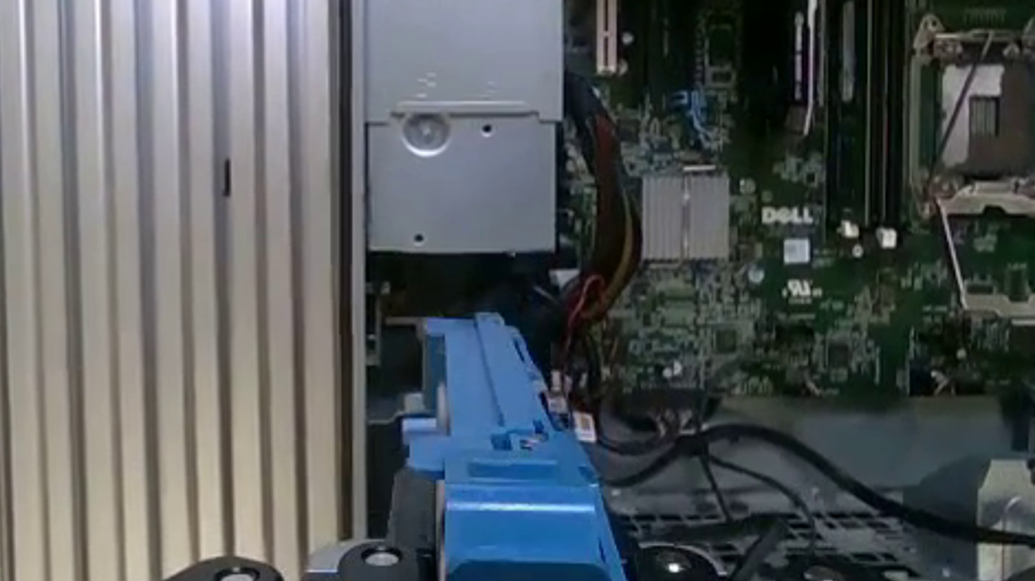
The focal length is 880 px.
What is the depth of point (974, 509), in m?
0.373
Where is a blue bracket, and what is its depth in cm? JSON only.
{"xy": [527, 535], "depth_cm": 11.0}
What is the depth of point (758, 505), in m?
0.456
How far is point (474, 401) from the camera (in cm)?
17.6
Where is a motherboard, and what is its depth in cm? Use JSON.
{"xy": [864, 95], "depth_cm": 43.8}
